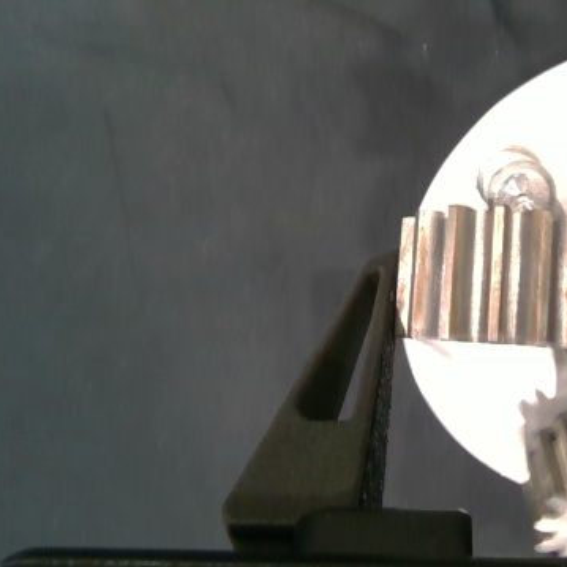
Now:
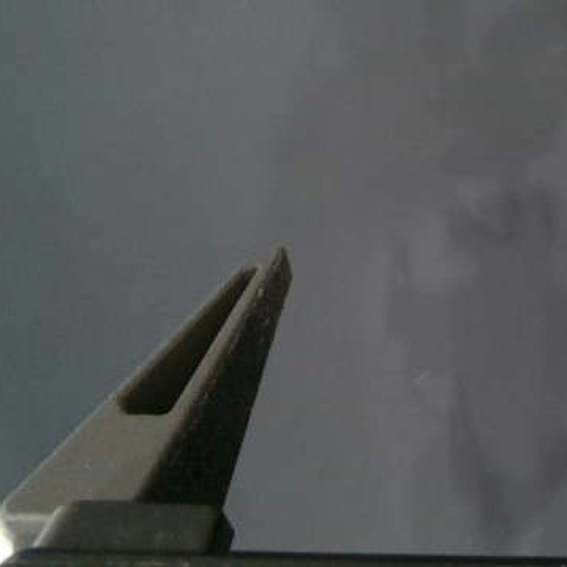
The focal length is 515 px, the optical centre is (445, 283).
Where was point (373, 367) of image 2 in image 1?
out of view
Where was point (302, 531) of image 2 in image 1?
out of view
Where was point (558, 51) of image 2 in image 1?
[62, 256]
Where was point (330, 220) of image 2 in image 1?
out of view
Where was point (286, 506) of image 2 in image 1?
out of view
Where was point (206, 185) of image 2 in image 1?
out of view
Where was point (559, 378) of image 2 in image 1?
out of view
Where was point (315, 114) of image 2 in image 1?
out of view
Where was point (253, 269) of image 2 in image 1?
on the gripper
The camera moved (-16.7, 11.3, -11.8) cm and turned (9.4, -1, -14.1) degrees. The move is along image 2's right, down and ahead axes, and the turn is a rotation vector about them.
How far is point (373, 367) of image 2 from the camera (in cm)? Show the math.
Same point in image 1: out of view, so can't triangulate
Depth by eye ≈ 31.0 cm
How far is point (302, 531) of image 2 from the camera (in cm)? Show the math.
Same point in image 1: out of view, so can't triangulate
Depth by eye ≈ 33.2 cm
